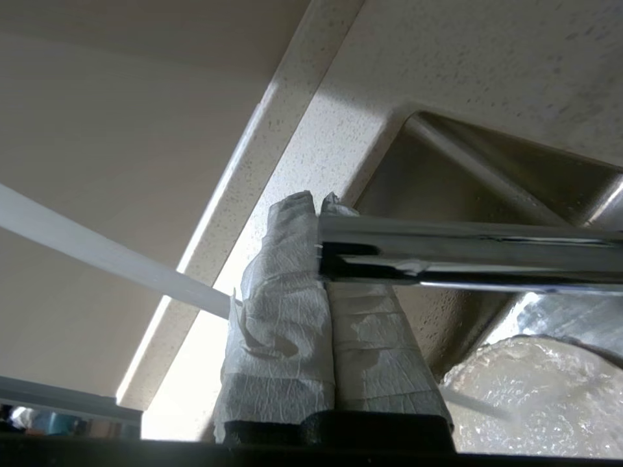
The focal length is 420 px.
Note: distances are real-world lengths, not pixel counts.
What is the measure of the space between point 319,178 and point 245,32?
170 millimetres

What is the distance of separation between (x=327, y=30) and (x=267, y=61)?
0.068m

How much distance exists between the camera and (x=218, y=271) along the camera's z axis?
1.601 feet

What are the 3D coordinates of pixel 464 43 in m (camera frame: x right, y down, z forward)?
(0.097, -0.122, 0.276)

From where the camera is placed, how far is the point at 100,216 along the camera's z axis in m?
0.437

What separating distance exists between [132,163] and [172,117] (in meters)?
0.065

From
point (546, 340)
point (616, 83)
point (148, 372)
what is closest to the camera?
point (616, 83)

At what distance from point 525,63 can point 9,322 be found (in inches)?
21.89

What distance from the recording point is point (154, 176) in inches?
17.28

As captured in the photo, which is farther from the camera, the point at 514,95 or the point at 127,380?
the point at 127,380

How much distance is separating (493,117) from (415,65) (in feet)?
0.343

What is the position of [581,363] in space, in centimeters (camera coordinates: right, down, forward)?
(19.8, 9.6, 32.4)

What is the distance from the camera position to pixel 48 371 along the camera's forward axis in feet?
1.640

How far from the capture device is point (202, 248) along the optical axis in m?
0.474

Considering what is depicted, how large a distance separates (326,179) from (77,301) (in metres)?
0.335

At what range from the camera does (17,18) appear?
1.120 feet

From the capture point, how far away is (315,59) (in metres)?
0.438

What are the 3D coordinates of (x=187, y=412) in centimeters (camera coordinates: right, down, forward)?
(-13.1, 18.9, 42.8)

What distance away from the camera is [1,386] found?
50.7cm

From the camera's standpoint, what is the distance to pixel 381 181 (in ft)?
1.111

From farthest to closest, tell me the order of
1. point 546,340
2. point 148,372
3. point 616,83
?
point 148,372
point 546,340
point 616,83

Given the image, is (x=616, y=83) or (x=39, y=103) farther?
(x=39, y=103)

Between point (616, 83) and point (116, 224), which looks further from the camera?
point (116, 224)
